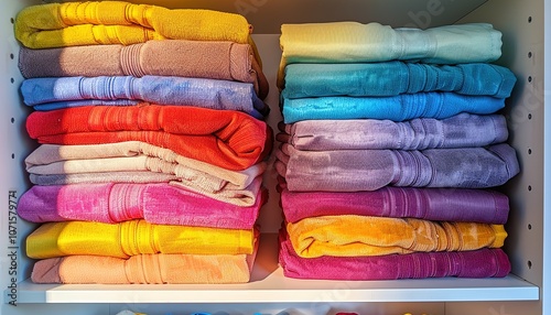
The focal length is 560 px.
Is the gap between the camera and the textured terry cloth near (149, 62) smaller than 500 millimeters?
No
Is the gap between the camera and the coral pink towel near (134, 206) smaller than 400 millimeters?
No
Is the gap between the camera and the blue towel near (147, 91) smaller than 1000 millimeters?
Yes
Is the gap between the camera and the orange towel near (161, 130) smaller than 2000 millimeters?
Yes
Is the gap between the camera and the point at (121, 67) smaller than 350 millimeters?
No
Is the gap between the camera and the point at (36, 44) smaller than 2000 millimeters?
Yes
